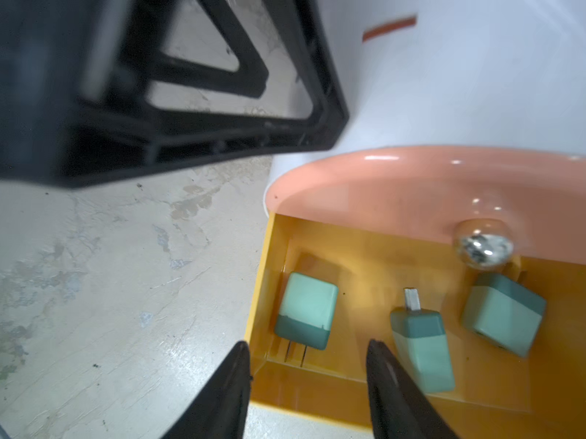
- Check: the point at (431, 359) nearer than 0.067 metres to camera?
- No
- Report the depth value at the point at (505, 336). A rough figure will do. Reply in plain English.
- From the lens, the point at (505, 336) is about 0.17 metres away.
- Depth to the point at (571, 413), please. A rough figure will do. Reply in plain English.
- Looking through the camera, the point at (571, 413) is about 0.15 metres away.
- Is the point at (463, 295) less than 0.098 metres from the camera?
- No
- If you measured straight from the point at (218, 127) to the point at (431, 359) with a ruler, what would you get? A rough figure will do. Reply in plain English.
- From the point at (218, 127) to the point at (431, 359) it is 0.18 metres.
